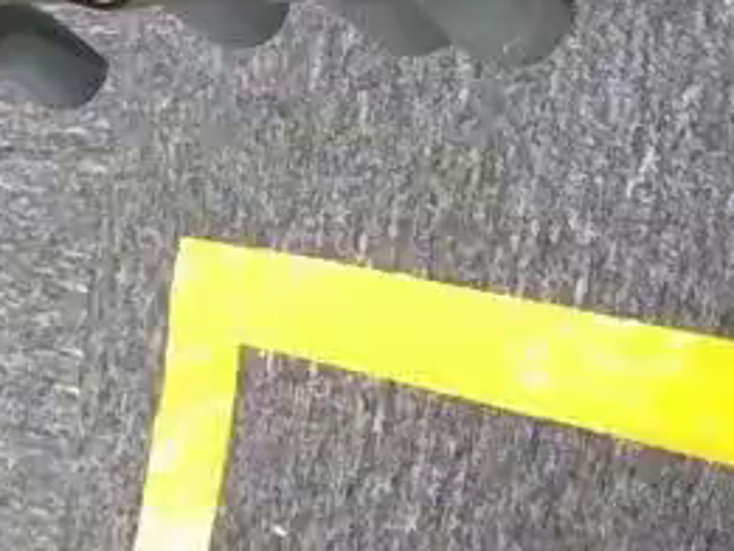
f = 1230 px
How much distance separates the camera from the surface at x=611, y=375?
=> That's 62.4 cm.
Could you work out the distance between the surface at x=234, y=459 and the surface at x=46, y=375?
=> I'd say 17.4 cm.
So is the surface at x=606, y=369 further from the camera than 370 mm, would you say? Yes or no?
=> Yes.
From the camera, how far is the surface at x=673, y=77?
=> Roughly 61.7 cm from the viewpoint.
